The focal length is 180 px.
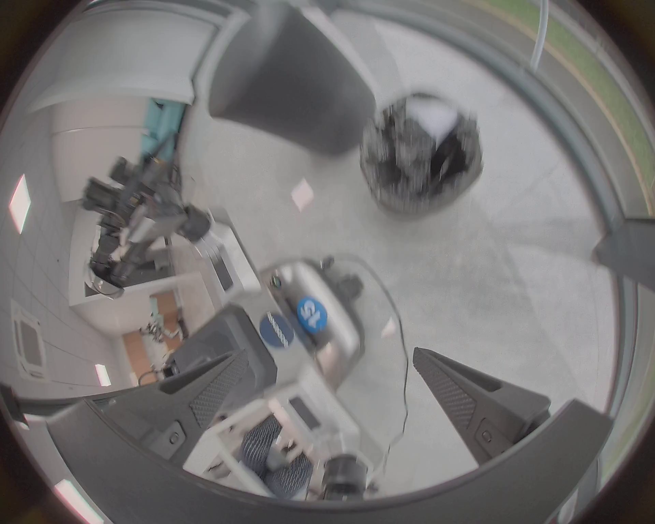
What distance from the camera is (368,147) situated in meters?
0.320

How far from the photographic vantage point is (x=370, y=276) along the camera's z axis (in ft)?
2.073

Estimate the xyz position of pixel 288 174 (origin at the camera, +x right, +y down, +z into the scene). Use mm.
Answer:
(-175, -412, 768)

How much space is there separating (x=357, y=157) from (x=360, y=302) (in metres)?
0.538

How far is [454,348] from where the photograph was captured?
0.484 m

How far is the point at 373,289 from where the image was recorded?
2.074 ft

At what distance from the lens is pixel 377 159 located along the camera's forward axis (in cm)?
32.5

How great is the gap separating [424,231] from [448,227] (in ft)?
0.244

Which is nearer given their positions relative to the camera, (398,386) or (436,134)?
(436,134)

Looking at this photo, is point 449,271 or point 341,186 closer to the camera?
point 449,271

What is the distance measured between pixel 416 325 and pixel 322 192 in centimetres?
60.9

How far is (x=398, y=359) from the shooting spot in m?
0.612

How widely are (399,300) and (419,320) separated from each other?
0.323 ft

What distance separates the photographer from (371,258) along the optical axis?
0.617 meters

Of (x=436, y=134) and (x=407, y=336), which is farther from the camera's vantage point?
(x=407, y=336)

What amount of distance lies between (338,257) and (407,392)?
0.632 metres

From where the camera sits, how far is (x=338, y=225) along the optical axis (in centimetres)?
67.1

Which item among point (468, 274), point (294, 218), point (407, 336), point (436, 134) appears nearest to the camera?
point (436, 134)

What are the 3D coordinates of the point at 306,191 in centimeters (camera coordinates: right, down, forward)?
(-8.5, -30.9, 72.8)

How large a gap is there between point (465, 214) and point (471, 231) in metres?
0.052

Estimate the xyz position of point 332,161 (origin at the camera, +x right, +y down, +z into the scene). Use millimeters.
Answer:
(22, -394, 630)

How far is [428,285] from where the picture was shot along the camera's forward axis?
1.698 ft

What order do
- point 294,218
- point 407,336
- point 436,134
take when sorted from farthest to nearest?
point 294,218
point 407,336
point 436,134
